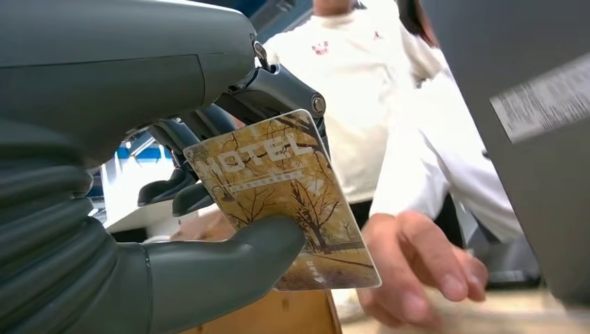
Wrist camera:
Camera-to-spot at pixel (x=537, y=280) range (metres)?
Answer:
0.256
